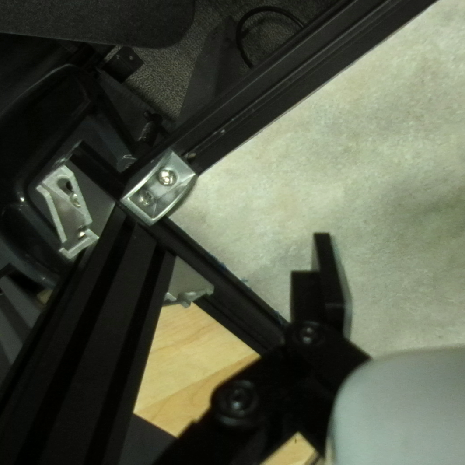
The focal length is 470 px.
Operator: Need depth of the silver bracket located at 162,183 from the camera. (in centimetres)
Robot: 22.6 cm
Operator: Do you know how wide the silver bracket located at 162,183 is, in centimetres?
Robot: 2.3 cm
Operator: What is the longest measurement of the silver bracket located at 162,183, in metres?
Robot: 0.034 m
